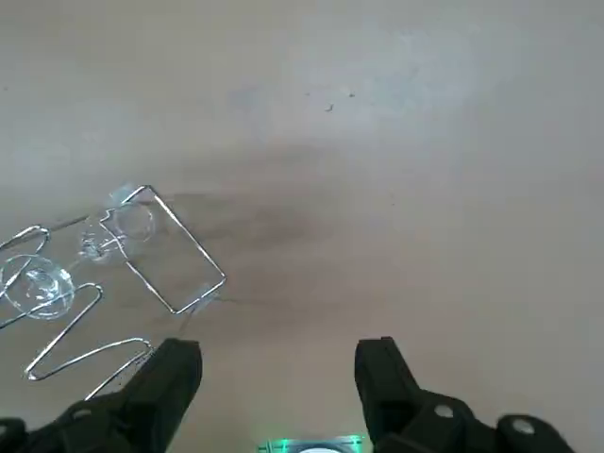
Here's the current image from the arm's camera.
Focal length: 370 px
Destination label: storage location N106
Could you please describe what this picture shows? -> The picture shows a bent metal wire object with clear round pieces at the left of a plain, smooth surface, with two dark gripper fingers and part of a green-lit item at the bottom edge.
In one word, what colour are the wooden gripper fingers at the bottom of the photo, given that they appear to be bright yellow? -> Black
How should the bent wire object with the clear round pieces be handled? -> It should be grasped gently by a firm section of its wire frame, so that the wire is not bent and the clear pieces are not dislodged.
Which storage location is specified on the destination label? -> The specified storage location is N106.
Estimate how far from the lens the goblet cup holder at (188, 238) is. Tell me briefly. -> From the viewpoint of this photo, the goblet cup holder at (188, 238) is 23 in away.
